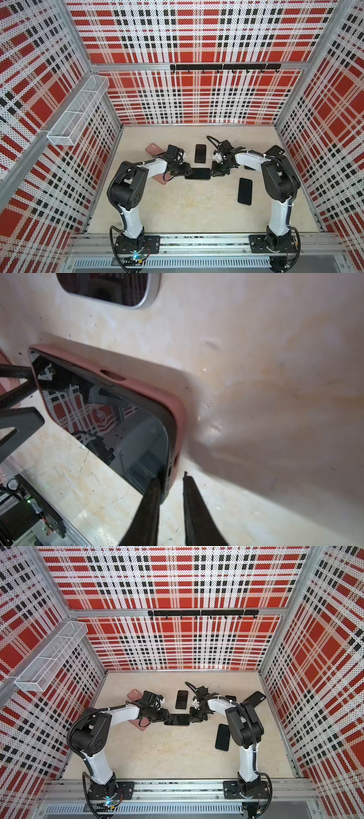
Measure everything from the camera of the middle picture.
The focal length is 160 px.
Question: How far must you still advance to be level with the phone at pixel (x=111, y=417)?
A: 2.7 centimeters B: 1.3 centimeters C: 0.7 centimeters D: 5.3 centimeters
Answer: A

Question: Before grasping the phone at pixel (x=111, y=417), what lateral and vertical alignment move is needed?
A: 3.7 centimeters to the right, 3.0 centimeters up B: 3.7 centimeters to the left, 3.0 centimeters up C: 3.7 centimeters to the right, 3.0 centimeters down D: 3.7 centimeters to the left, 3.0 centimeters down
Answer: B

